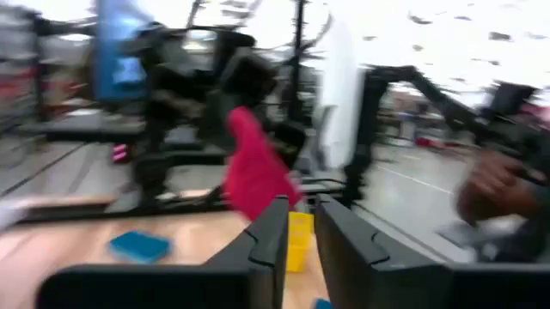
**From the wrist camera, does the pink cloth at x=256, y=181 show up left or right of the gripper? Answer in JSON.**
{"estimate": "left"}

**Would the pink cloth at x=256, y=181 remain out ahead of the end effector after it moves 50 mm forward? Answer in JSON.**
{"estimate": true}

